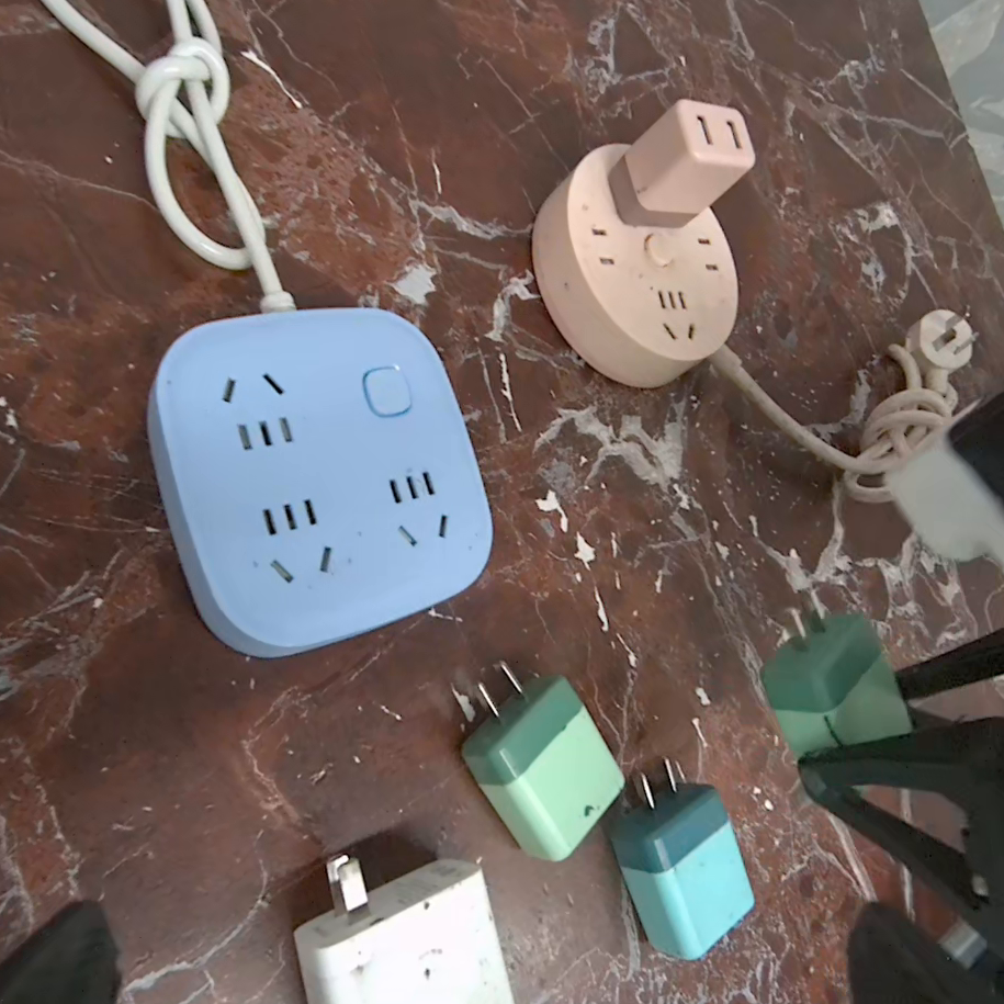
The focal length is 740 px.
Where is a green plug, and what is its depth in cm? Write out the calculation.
Position in the image: (827, 679)
Edges: (771, 706), (886, 659)
Span in the image = sqrt((886 - 771)**2 + (706 - 659)**2) = 124 px
Physical span ~ 4.3 cm
Distance from the camera = focal length * physical span / span in the image = 740 * 4.3 / 124 = 25.7 cm
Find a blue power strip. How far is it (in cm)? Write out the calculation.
Position in the image: (323, 492)
Edges: (271, 314), (363, 631)
Span in the image = sqrt((363 - 271)**2 + (631 - 314)**2) = 330 px
Physical span ~ 9.8 cm
Distance from the camera = focal length * physical span / span in the image = 740 * 9.8 / 330 = 22.0 cm
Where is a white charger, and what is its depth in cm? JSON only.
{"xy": [410, 1000], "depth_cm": 20.5}
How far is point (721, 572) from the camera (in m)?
0.351
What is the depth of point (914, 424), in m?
0.398
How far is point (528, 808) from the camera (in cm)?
24.5
